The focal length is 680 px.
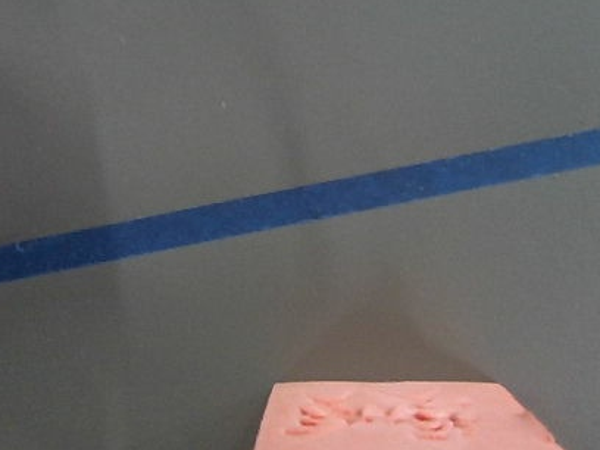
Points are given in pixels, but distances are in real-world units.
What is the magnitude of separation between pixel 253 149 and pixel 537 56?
0.082 m

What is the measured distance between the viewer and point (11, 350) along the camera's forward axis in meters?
0.189

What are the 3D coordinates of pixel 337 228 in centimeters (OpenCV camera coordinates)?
(1.0, 0.1, 18.6)

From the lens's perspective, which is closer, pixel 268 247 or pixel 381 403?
pixel 381 403

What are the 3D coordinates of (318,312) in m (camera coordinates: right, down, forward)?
(0.005, 0.024, 0.186)

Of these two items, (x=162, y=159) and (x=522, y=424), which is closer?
(x=522, y=424)

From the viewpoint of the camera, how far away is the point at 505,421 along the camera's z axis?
15.1 centimetres

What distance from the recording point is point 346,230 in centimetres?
18.6

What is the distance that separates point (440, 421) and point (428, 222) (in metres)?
0.056

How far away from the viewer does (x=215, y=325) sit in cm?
18.7

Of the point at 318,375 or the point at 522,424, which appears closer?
the point at 522,424

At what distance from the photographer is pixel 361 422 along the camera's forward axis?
0.150 metres

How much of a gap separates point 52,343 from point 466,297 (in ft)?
0.368

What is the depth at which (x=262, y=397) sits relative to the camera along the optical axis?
187mm

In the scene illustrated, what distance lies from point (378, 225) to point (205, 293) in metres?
0.050

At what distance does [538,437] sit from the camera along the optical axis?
14.0cm

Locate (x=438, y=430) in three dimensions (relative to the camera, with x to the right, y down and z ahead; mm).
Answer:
(30, 44, 145)

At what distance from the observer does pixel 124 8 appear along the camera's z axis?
18.6 cm

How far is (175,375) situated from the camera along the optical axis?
18.8cm

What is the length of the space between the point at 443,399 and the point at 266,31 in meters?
0.107

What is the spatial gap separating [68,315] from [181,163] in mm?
50
